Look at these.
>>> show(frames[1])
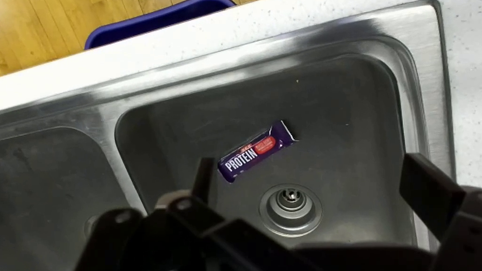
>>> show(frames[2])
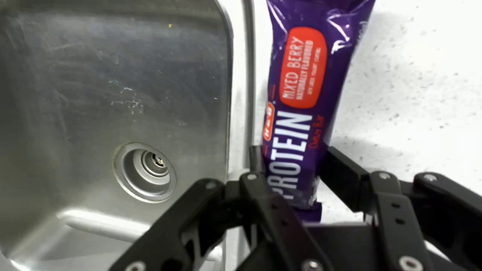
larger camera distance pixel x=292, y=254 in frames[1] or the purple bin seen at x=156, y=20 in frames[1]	purple bin seen at x=156, y=20 in frames[1]
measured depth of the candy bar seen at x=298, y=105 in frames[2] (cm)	13.1
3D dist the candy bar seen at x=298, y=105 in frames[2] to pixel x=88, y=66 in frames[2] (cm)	36.5
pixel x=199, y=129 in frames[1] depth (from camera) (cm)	57.5
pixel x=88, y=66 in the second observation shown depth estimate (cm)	38.9
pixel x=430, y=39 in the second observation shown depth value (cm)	17.3
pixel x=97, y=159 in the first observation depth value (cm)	63.7
